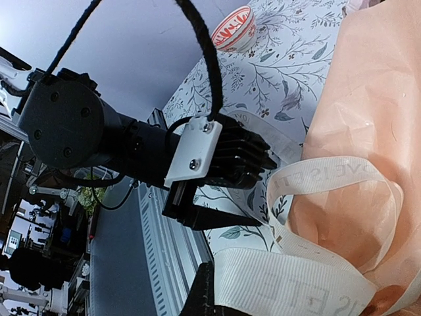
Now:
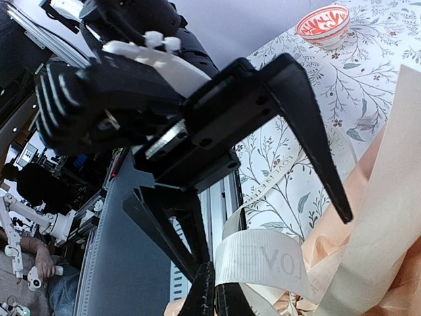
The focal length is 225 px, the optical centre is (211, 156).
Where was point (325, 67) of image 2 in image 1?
[244, 68]
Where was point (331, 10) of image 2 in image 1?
[237, 14]
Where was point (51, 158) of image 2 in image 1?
[38, 240]
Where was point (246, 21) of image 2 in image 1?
[170, 53]
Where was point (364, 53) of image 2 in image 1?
[276, 40]
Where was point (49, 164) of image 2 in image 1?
[37, 246]
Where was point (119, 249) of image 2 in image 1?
[111, 304]
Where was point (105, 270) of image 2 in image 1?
out of view
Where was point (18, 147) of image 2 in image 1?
[3, 236]
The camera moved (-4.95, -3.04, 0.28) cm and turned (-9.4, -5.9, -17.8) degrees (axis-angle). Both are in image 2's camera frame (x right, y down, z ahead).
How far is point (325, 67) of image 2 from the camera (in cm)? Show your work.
Match in image 1: (244, 68)
Lens distortion: too large to triangulate
Depth: about 34.6 cm
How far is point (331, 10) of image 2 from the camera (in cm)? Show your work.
Match in image 1: (237, 14)
Lens distortion: too large to triangulate
Depth: about 34.0 cm
